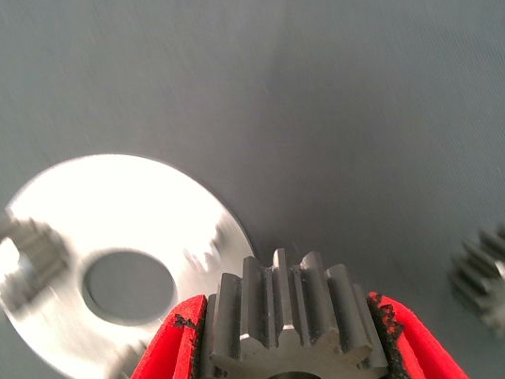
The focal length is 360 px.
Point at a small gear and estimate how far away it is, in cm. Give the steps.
Pixel: (292, 362)
Opposite edges: (203, 338), (383, 352)
Span in the image = sqrt((383 - 203)^2 + (352 - 338)^2) = 181 px
Physical span ≈ 4.0 cm
Distance = focal length * physical span / span in the image = 360 * 4.0 / 181 = 8.0 cm
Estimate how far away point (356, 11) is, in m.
0.164
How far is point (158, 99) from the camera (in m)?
0.173
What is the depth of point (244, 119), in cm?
17.7
